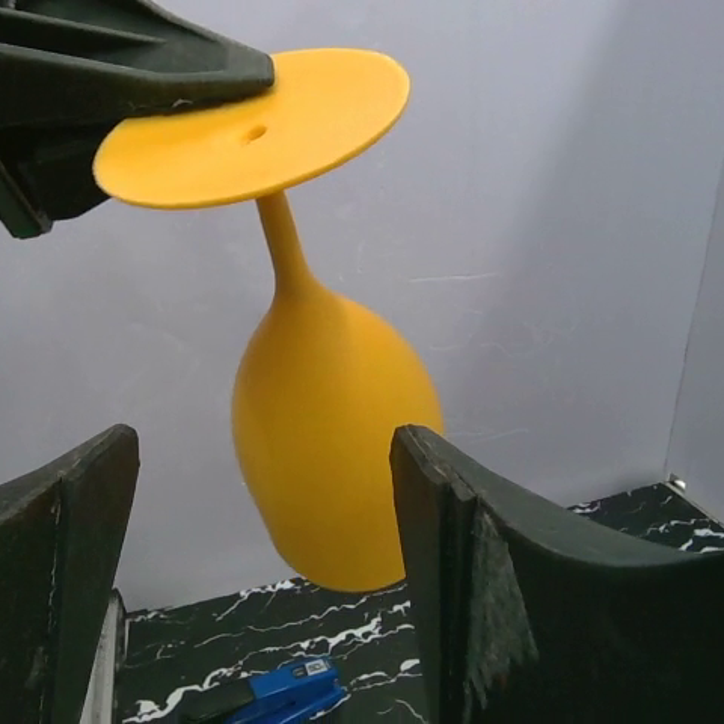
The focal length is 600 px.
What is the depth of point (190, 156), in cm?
13.2
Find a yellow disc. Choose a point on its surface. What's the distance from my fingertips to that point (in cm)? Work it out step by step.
Where the fingertips would meet: pixel (264, 434), depth ≈ 14.9 cm
Yellow disc: pixel (334, 101), depth ≈ 13.4 cm
Ahead = object depth − fingertip depth = 13.4 − 14.9 = -1.5 cm
Right of the fingertips ≈ 1.7 cm
Down from the fingertips ≈ -7.7 cm
Total distance = √(ahead² + right² + down²) = √((-1.5)² + 1.7² + (-7.7)²) = 8.0 cm
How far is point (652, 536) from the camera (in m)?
0.696
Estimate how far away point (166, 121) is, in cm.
14.9
